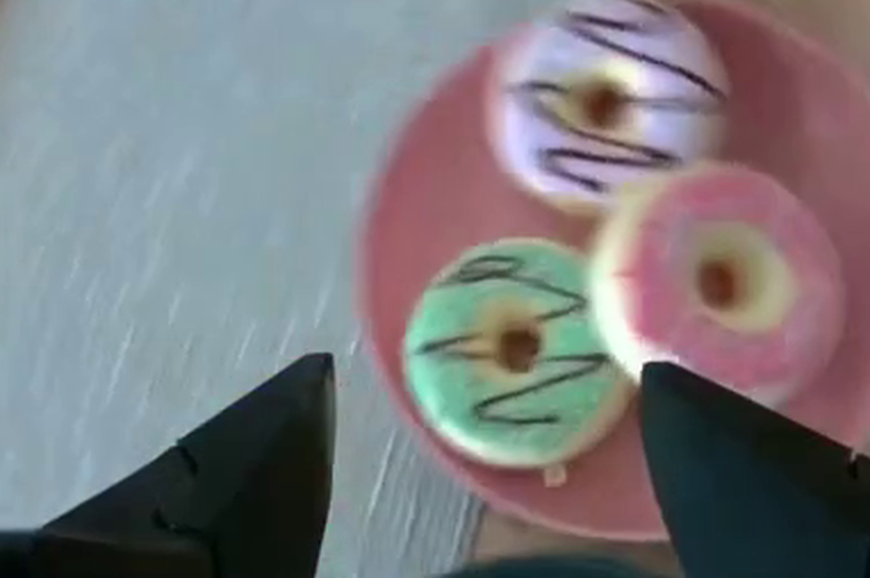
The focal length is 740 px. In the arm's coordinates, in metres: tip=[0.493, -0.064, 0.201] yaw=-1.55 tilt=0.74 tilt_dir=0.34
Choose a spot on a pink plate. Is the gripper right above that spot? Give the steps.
Pink plate: at (868, 187)
Spot straight below the gripper: (592, 467)
Gap right in the picture ≈ 0.101 m
Gap up in the picture ≈ 0.090 m
Picture right, in the arm's axes = (cos(yaw), sin(yaw)) = (cos(-1.55), sin(-1.55)) = (0.021, -1.000)
Picture up, in the arm's axes = (-sin(yaw), cos(yaw)) = (1.000, 0.021)
Move = gap right × picture right + gap up × picture up = 0.101 × (0.021, -1.000) + 0.090 × (1.000, 0.021) = (0.092, -0.099) m
Goal = tip + move = (0.493, -0.064) + (0.092, -0.099) = (0.585, -0.163) m
Distance to move = √(0.092² + (-0.099)²) = 0.135 m
Lined up (within 0.02 m)? 0.135 ≥ 0.02, so no
